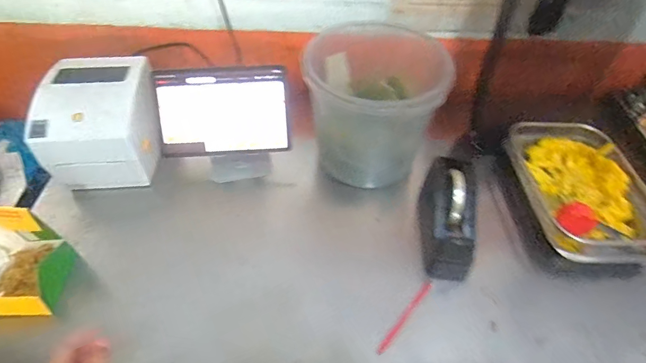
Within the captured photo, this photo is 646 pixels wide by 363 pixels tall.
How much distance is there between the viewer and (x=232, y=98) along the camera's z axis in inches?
28.86

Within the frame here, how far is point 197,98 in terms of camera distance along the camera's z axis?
72.7 centimetres

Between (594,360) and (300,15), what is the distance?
807 mm

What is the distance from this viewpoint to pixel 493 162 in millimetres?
790

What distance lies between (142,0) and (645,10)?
1.136 metres

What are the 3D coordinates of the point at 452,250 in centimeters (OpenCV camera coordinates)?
(20.4, 10.8, 60.8)

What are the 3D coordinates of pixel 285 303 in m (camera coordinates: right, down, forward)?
(-0.067, 0.217, 0.687)

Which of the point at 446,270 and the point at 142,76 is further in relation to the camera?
the point at 142,76

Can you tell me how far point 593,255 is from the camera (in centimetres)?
62.2

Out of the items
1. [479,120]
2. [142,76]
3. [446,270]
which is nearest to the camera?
[446,270]

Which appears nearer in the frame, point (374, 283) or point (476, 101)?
point (374, 283)

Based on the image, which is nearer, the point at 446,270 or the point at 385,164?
the point at 446,270

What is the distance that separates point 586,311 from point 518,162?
271 millimetres

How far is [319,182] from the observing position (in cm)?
82.6

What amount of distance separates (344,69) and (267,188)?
0.978 feet

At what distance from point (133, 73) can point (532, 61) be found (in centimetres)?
86.0

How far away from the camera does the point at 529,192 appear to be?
27.22 inches

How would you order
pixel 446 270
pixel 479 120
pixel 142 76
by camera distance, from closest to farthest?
pixel 446 270 → pixel 142 76 → pixel 479 120

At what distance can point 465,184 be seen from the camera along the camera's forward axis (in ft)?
2.013

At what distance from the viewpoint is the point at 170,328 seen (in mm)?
734

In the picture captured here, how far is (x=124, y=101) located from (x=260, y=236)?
0.365 meters

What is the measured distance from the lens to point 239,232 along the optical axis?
815 millimetres

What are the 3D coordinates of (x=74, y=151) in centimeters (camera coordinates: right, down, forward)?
(-42.4, -5.1, 65.9)
